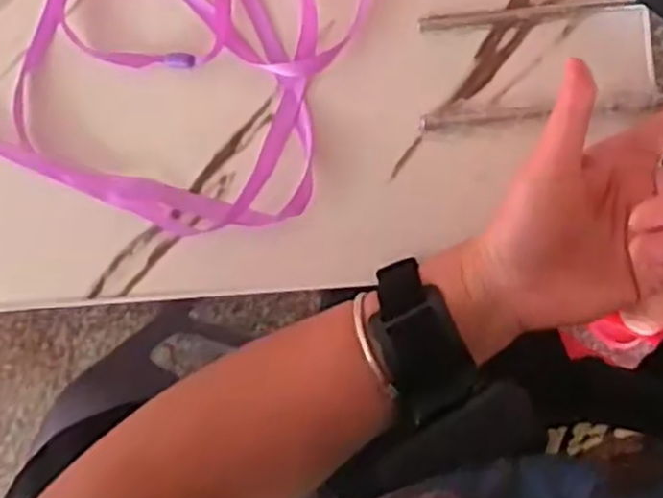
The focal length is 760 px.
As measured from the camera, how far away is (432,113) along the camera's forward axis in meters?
0.371

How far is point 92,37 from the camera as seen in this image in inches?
16.14

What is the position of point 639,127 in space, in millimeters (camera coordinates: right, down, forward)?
(145, -57, 338)

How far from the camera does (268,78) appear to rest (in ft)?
1.277

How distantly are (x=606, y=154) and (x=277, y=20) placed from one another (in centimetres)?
18.0

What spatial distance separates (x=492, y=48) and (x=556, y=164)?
3.14 inches

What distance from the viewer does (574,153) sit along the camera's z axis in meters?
0.319

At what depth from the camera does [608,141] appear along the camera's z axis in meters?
0.336

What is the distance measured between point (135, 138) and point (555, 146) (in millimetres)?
219

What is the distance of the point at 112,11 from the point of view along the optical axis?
0.407 metres

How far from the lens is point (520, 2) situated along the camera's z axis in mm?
358

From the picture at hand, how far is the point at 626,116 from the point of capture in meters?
0.345

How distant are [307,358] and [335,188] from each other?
8.4 cm

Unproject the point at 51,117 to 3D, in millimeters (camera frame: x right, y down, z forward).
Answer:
(-147, -72, 419)

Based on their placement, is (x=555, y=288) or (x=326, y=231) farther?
(x=326, y=231)

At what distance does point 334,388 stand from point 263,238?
8.7 cm

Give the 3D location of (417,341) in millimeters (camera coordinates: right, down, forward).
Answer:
(39, 39, 344)

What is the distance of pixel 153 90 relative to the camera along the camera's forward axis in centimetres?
40.1

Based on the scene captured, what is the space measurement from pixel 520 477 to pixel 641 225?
4.44 inches
